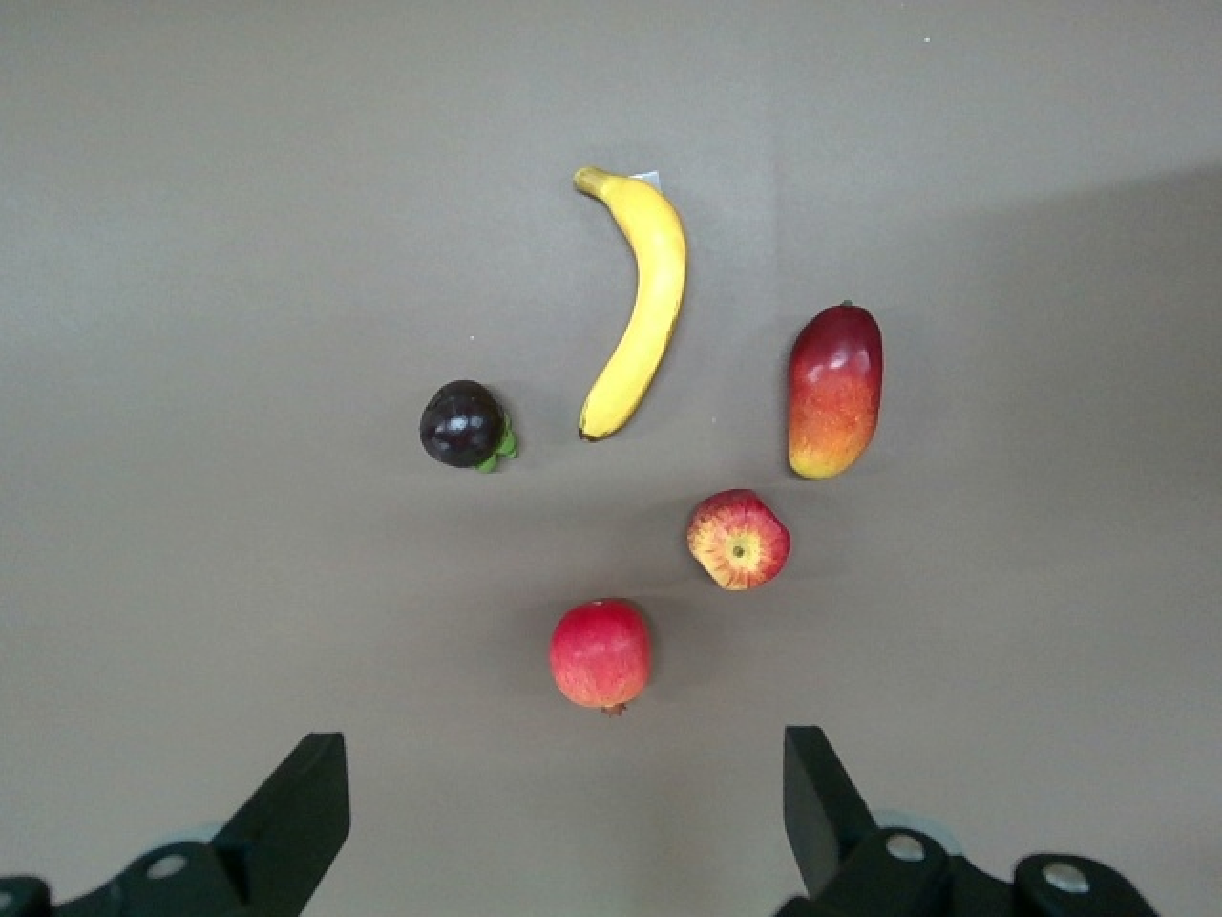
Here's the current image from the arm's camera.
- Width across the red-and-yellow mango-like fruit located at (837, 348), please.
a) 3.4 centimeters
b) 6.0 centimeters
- b)
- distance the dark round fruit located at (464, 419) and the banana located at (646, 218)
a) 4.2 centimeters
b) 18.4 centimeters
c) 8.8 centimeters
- b)
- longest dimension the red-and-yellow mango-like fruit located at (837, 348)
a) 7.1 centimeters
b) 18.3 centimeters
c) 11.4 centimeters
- c)
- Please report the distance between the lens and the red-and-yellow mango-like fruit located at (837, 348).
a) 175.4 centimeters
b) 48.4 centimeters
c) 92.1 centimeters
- b)
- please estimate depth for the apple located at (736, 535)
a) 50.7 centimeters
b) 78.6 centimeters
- a)
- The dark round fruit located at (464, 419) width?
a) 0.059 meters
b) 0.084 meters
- a)
